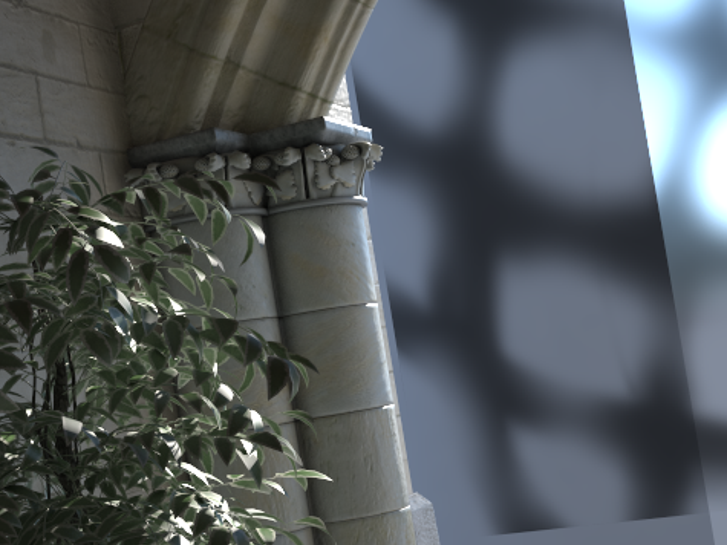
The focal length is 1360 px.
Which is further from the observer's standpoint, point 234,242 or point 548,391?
point 548,391

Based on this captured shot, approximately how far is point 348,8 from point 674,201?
1.76 metres

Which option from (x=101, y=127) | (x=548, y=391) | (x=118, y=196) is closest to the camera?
(x=118, y=196)

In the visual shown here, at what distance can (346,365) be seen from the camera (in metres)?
2.95

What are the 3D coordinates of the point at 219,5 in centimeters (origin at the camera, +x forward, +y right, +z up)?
(289, -30, 56)

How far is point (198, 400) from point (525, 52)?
305cm

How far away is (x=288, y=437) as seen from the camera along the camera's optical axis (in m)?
2.90

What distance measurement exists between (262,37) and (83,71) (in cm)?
40

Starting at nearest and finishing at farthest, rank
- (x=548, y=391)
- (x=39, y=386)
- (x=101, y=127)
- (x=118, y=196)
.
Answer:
(x=118, y=196), (x=39, y=386), (x=101, y=127), (x=548, y=391)

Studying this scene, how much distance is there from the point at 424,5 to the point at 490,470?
161 centimetres

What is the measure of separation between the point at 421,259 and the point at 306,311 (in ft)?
5.84

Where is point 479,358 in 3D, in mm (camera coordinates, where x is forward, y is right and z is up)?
(4619, 396, -296)

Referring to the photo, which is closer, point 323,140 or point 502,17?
point 323,140

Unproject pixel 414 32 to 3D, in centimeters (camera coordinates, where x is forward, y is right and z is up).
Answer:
(472, 17, 82)

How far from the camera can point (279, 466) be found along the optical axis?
113 inches

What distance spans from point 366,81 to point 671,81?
1.05 metres

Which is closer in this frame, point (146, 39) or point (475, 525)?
point (146, 39)

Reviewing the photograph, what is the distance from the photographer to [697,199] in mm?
4347

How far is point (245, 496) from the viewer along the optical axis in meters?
2.84

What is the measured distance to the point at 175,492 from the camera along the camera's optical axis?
1820 millimetres

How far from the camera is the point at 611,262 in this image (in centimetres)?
445

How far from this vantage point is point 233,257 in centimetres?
289

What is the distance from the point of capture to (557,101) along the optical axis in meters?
4.53
